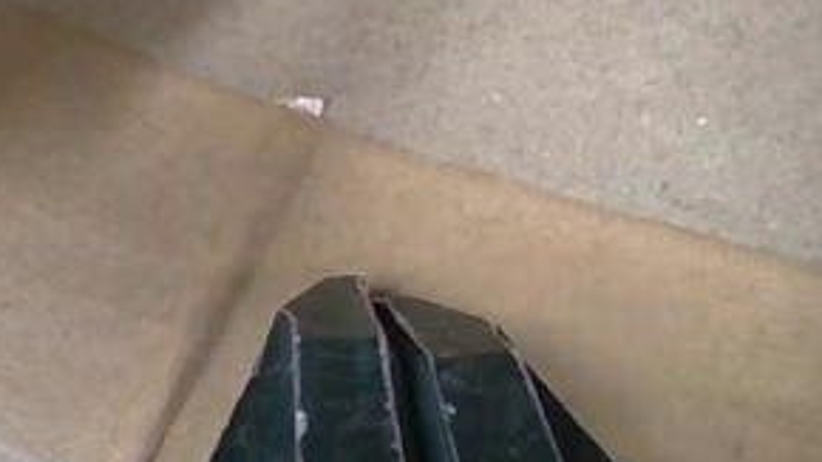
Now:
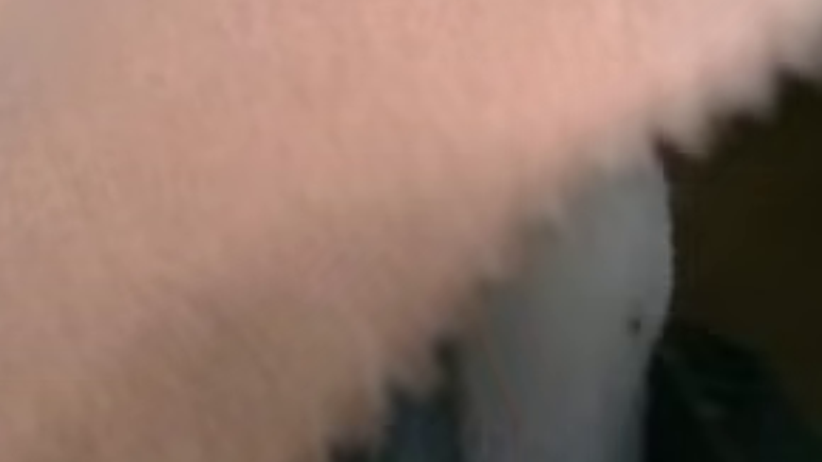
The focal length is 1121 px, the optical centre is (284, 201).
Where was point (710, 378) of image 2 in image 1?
on the gripper
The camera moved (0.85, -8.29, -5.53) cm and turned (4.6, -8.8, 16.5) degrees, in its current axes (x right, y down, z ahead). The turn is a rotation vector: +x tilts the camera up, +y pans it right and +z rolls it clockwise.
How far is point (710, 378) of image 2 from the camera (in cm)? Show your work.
Match in image 1: it moves with the camera, so can't triangulate
Estimated depth: about 6.9 cm
